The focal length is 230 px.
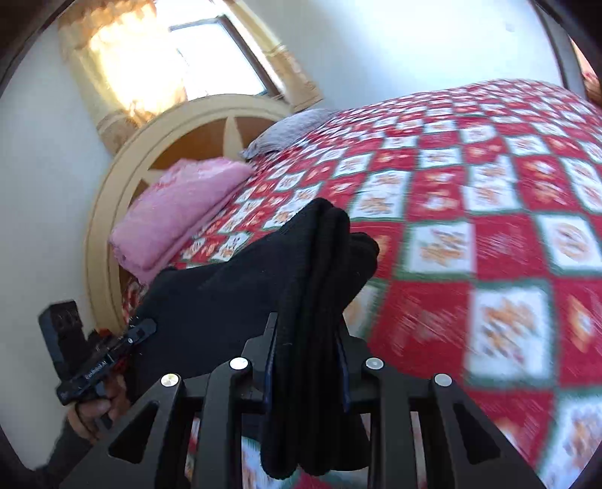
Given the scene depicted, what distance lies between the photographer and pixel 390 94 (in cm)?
162.1

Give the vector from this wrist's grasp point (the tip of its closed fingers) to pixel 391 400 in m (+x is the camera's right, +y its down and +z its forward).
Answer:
(0.026, 0.006, -0.072)

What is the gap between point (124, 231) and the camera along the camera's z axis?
22.67 inches

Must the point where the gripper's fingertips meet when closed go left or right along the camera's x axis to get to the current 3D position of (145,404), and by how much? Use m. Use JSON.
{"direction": "left", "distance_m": 0.052}

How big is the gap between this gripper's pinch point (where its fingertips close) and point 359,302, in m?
0.099

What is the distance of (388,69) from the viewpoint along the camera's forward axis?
56.26 inches

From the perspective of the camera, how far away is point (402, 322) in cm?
17.7

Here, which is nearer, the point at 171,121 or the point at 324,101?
the point at 171,121

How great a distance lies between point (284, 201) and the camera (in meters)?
0.498

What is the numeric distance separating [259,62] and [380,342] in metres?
2.072

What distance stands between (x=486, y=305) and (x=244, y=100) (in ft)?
5.177

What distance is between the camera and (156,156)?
2.880 feet

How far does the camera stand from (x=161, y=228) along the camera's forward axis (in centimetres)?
59.3

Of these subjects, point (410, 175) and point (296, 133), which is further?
point (296, 133)

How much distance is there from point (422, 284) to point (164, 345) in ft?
0.890

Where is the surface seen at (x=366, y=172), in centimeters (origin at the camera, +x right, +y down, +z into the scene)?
(12.1, -16.5, 40.7)

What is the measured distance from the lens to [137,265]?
0.553 metres

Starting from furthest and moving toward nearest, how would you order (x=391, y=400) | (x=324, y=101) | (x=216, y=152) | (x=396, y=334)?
(x=324, y=101)
(x=216, y=152)
(x=396, y=334)
(x=391, y=400)

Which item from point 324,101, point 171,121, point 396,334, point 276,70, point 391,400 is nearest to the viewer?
point 391,400

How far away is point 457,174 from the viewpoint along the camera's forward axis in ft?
0.914

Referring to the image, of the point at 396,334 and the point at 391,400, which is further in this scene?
the point at 396,334

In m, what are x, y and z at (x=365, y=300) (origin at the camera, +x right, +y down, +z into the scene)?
(0.059, 0.039, 0.212)

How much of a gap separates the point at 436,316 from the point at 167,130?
1287mm

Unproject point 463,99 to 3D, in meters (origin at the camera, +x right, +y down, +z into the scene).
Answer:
(0.586, -0.584, 0.534)

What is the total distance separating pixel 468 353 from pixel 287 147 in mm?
1084

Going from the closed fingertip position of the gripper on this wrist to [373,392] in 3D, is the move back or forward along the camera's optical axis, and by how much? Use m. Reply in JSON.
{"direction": "back", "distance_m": 0.062}

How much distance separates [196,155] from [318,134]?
64.2cm
